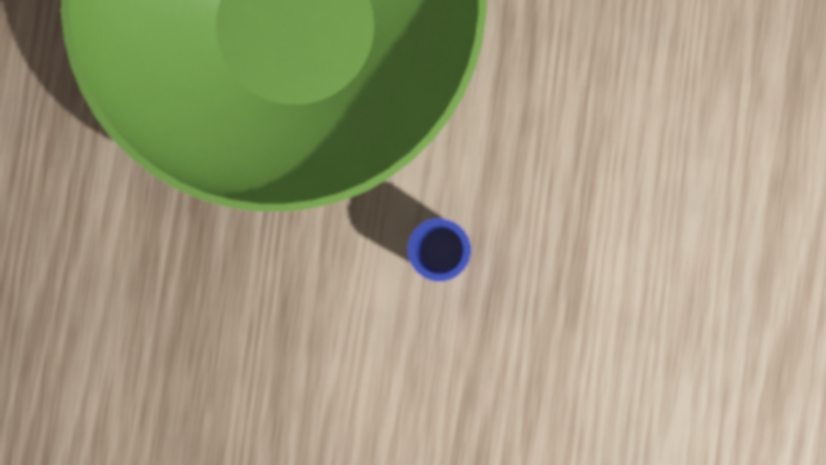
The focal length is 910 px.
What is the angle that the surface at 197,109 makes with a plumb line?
Approx. 54°

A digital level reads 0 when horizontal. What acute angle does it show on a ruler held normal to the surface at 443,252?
Approx. 90°

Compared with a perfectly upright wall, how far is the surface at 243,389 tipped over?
Approx. 90°

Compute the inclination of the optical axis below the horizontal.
Approx. 87°

